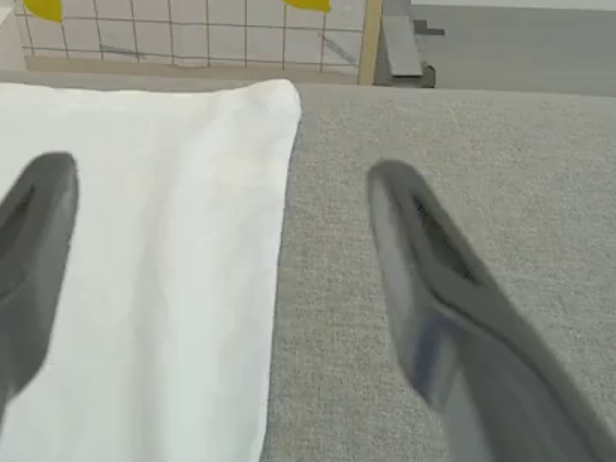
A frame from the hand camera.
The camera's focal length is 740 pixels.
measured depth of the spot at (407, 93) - 43.6 cm
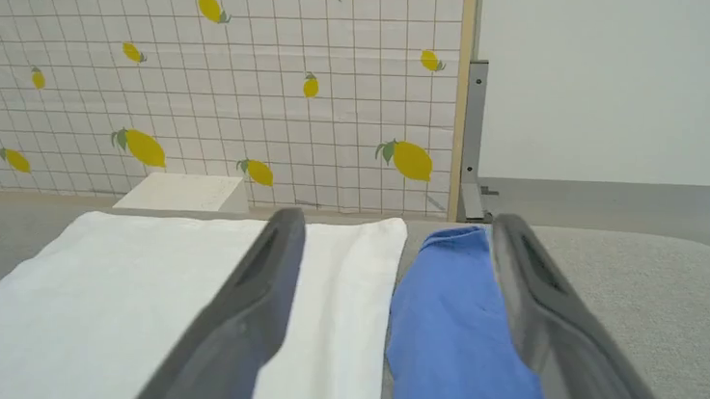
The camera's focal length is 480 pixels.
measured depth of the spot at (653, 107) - 102.8 cm
